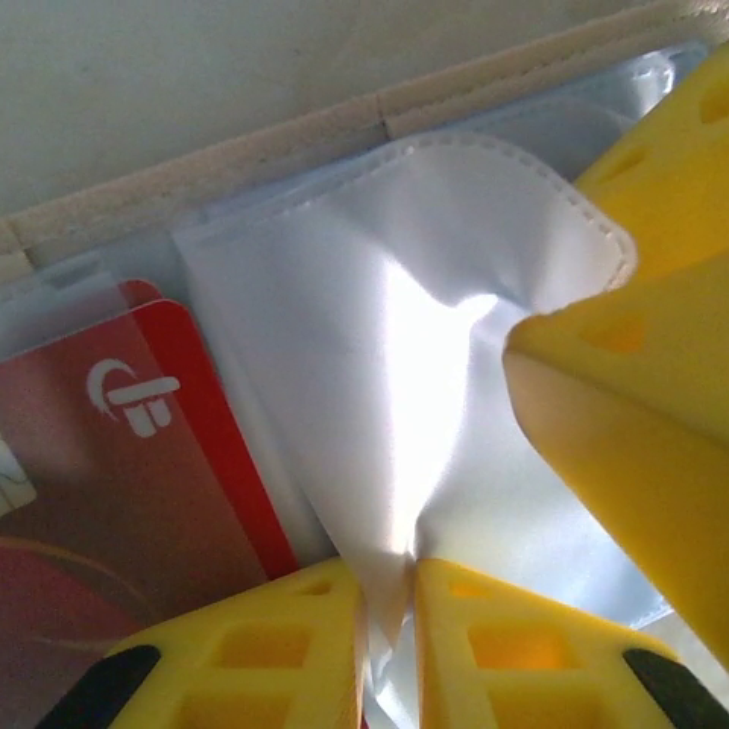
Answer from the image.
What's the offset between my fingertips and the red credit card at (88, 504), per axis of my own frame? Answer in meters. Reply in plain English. Estimate: 0.037 m to the left, 0.025 m up and 0.011 m back.
